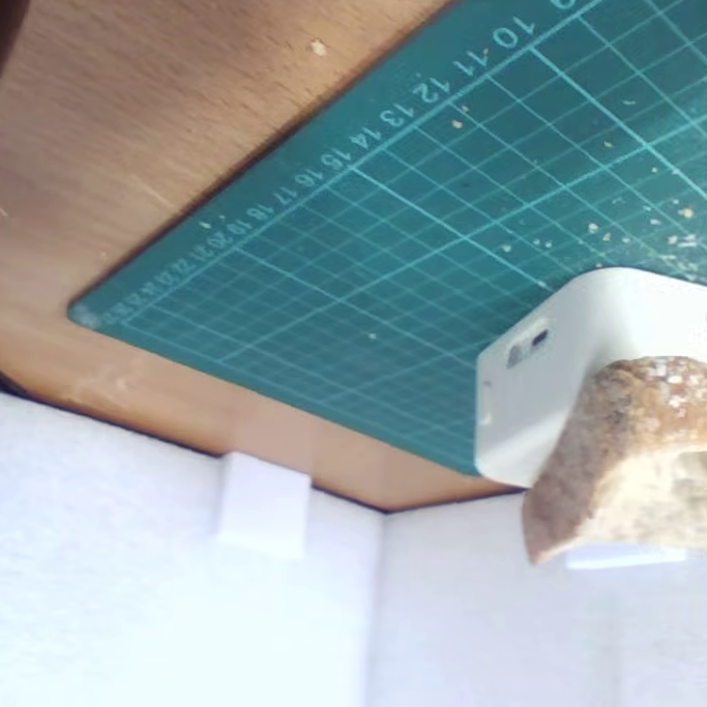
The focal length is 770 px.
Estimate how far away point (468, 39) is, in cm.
21.7
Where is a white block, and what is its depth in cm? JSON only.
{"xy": [266, 491], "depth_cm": 57.8}
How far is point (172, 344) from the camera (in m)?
0.412
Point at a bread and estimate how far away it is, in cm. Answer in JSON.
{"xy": [671, 439], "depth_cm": 23.3}
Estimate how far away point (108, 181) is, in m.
0.297
